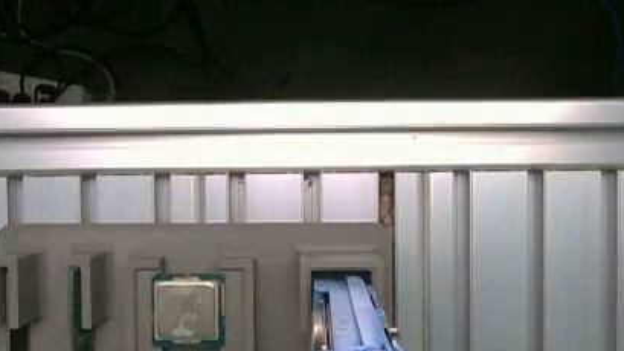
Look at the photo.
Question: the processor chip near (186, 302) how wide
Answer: 3.4 centimetres.

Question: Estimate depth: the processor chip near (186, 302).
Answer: 29.9 centimetres.

